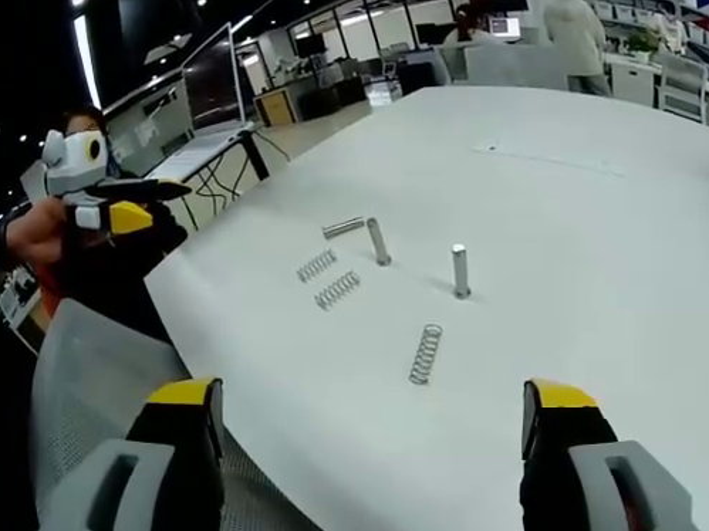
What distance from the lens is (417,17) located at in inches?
170.51

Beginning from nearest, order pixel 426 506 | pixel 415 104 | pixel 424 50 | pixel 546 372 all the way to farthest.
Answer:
pixel 426 506, pixel 546 372, pixel 415 104, pixel 424 50

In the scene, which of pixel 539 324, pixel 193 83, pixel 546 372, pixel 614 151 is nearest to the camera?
pixel 546 372

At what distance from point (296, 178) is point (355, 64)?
17.880ft

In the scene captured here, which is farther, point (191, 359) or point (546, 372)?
point (191, 359)

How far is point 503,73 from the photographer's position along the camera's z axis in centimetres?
97.5

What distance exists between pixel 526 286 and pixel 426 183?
0.835 ft

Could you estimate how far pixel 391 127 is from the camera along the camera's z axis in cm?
73.7

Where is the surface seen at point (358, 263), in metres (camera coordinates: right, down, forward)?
(0.005, -0.003, 0.362)

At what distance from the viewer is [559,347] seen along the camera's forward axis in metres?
0.203

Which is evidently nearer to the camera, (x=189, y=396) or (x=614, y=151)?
(x=189, y=396)

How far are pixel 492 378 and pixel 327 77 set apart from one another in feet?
18.647

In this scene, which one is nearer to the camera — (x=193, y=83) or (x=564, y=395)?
(x=564, y=395)

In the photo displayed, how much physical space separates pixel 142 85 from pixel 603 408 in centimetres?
688.7

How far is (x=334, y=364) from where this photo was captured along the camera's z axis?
0.874 ft

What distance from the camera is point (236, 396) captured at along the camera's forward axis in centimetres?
26.5

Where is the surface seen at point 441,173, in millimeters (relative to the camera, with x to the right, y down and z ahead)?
(144, -152, 470)

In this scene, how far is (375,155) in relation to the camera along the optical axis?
60.8 centimetres

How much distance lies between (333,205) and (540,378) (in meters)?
0.399

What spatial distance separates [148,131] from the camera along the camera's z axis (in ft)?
14.521

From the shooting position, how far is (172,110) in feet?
14.999

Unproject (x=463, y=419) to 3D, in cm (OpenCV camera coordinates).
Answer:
(8.0, 11.6, 19.2)

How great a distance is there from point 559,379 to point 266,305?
319mm
